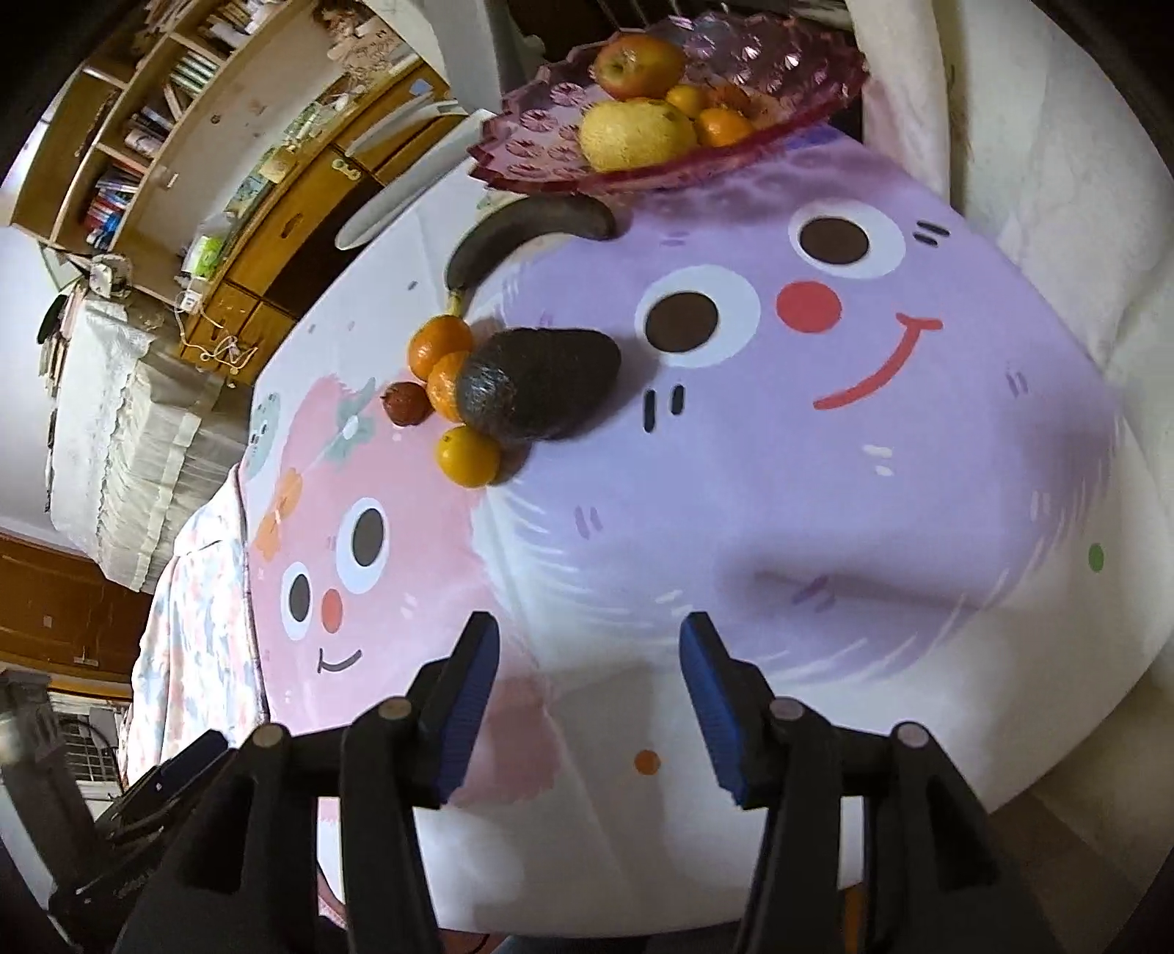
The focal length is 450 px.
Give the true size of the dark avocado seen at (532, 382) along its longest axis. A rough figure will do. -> Roughly 3 inches.
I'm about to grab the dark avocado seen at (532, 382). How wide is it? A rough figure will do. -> Roughly 2 inches.
